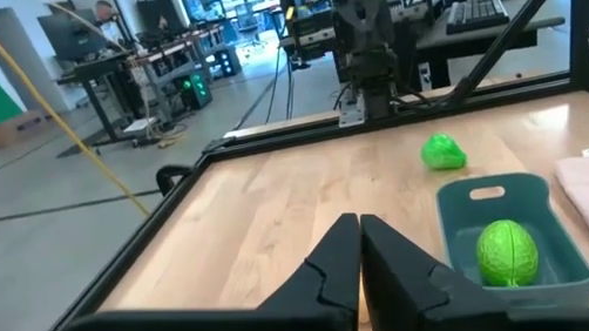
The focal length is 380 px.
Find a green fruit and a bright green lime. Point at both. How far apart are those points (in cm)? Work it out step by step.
Green fruit: pixel (506, 247), depth ~ 31.2 cm
Bright green lime: pixel (444, 156), depth ~ 52.5 cm
Offset in the image plane ~ 8.2 cm
Depth offset = 52.5 - 31.2 = 21.3 cm
Distance = sqrt(offset in the image plane**2 + depth offset**2) = sqrt(8.2**2 + 21.3**2) = 22.8 cm
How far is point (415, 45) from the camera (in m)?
1.01
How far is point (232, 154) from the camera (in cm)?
78.9
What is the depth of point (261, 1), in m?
4.68
